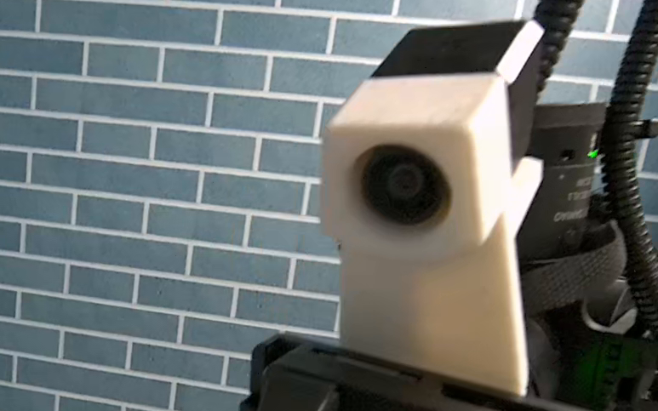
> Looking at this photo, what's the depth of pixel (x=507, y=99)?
13.5 cm.
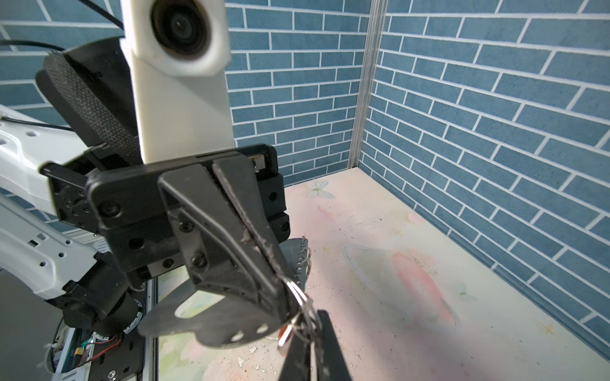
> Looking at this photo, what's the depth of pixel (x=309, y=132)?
75.4 cm.
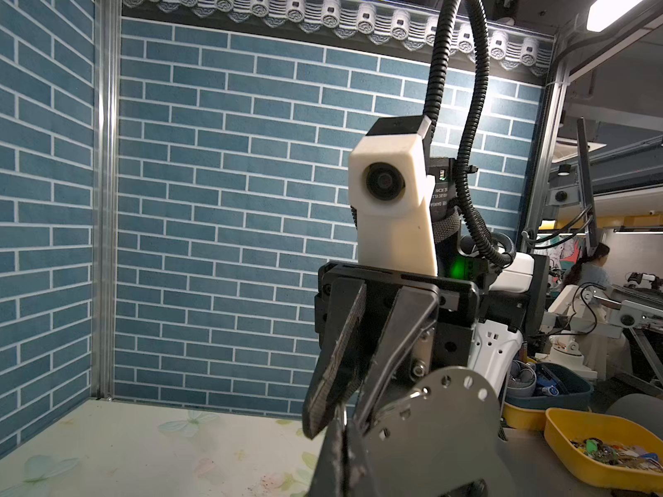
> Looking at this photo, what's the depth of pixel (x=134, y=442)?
54.6 cm.
